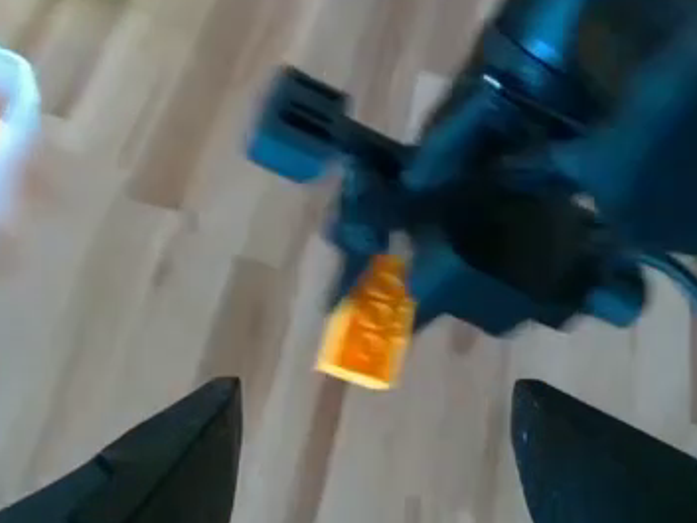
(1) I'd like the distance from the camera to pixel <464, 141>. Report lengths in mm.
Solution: 231 mm
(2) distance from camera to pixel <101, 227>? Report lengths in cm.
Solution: 39.6 cm
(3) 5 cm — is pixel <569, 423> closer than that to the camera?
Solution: no
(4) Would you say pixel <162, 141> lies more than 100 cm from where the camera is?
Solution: no
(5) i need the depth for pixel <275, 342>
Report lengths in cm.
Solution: 38.3 cm
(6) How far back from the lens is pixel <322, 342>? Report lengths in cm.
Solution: 38.8 cm
